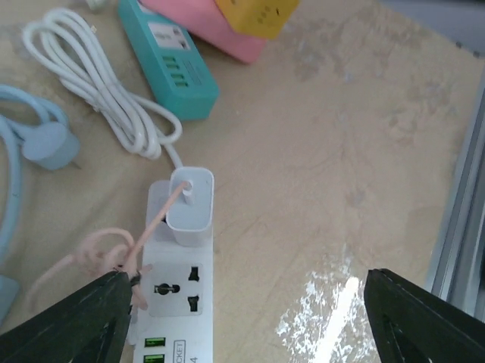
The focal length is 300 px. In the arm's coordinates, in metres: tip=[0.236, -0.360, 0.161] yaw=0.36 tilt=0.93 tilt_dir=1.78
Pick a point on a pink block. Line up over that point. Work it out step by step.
Pink block: pixel (201, 17)
Spot straight below the gripper: (216, 311)
Offset right in the image ≈ -0.026 m
Offset up in the image ≈ 0.267 m
Image right, in the arm's axes = (cos(yaw), sin(yaw)) = (cos(0.36), sin(0.36)) = (0.936, 0.352)
Image up, in the arm's axes = (-sin(yaw), cos(yaw)) = (-0.352, 0.936)
Move = offset right × image right + offset up × image up = -0.026 × (0.936, 0.352) + 0.267 × (-0.352, 0.936) = (-0.118, 0.241) m
Target = tip + move = (0.236, -0.360) + (-0.118, 0.241) = (0.118, -0.119) m
Distance to move = √((-0.118)² + 0.241²) = 0.268 m
Lined up already (within 0.02 m)? 0.268 ≥ 0.02, so no
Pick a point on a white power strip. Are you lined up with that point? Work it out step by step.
White power strip: pixel (169, 333)
Spot straight below the gripper: (216, 311)
Offset right in the image ≈ -0.030 m
Offset up in the image ≈ -0.013 m
Image right, in the arm's axes = (cos(yaw), sin(yaw)) = (cos(0.36), sin(0.36)) = (0.936, 0.352)
Image up, in the arm's axes = (-sin(yaw), cos(yaw)) = (-0.352, 0.936)
Move = offset right × image right + offset up × image up = -0.030 × (0.936, 0.352) + (-0.013) × (-0.352, 0.936) = (-0.024, -0.023) m
Target = tip + move = (0.236, -0.360) + (-0.024, -0.023) = (0.212, -0.383) m
Distance to move = √((-0.024)² + (-0.023)²) = 0.033 m
Lined up (within 0.02 m)? 0.033 ≥ 0.02, so no
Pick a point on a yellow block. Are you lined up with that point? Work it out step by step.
Yellow block: pixel (256, 18)
Spot straight below the gripper: (216, 311)
Offset right in the image ≈ 0.026 m
Offset up in the image ≈ 0.257 m
Image right, in the arm's axes = (cos(yaw), sin(yaw)) = (cos(0.36), sin(0.36)) = (0.936, 0.352)
Image up, in the arm's axes = (-sin(yaw), cos(yaw)) = (-0.352, 0.936)
Move = offset right × image right + offset up × image up = 0.026 × (0.936, 0.352) + 0.257 × (-0.352, 0.936) = (-0.066, 0.250) m
Target = tip + move = (0.236, -0.360) + (-0.066, 0.250) = (0.170, -0.110) m
Distance to move = √((-0.066)² + 0.250²) = 0.259 m
Lined up (within 0.02 m)? 0.259 ≥ 0.02, so no
